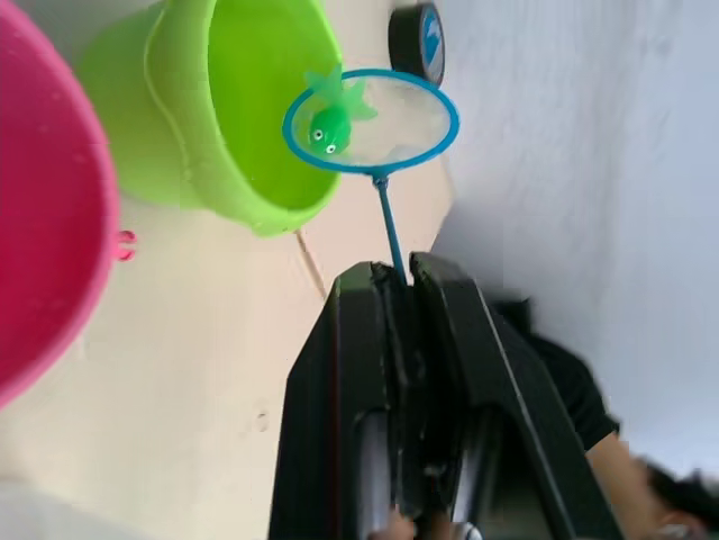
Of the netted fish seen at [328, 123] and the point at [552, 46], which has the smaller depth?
the netted fish seen at [328, 123]
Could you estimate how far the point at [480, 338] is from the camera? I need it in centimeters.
6.3 centimeters
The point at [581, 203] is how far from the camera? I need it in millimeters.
671 millimeters
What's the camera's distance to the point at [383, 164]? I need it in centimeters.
17.6 centimeters
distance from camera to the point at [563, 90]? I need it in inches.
22.3 inches
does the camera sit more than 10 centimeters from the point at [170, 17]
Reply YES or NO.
YES
